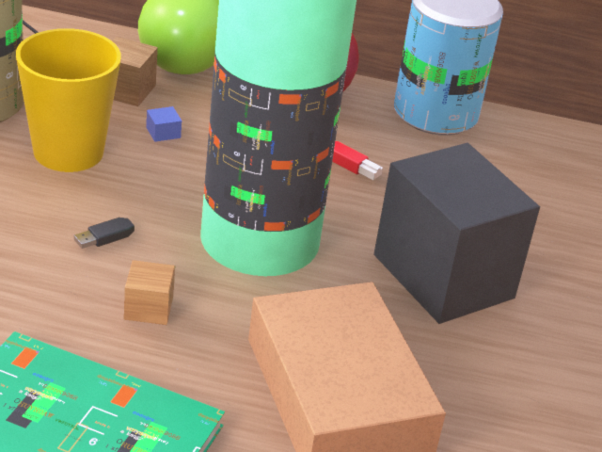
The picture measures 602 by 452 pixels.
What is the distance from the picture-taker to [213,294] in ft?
2.967

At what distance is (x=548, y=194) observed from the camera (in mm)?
1046

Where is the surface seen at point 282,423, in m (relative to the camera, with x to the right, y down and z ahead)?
(-0.011, 0.123, 0.814)

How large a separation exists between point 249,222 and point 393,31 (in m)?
0.558

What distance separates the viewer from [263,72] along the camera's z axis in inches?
32.54

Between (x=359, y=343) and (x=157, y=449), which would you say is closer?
(x=157, y=449)

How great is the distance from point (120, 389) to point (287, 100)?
8.29 inches

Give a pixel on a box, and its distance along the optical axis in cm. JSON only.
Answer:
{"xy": [454, 231], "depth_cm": 86.0}

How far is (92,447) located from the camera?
2.508ft

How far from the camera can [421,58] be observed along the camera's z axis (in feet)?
3.480

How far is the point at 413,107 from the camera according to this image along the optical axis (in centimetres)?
108.8

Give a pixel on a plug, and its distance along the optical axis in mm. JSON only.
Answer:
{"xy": [105, 233], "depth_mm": 930}

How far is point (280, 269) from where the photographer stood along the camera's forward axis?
0.926 meters

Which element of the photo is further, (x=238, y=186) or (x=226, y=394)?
(x=238, y=186)

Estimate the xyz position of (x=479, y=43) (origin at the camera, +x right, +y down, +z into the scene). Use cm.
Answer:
(14.3, -14.6, 104.6)

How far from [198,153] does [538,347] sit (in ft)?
1.037

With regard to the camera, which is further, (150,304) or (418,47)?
(418,47)

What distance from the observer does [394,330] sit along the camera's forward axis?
2.745ft

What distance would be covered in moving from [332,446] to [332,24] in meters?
0.260
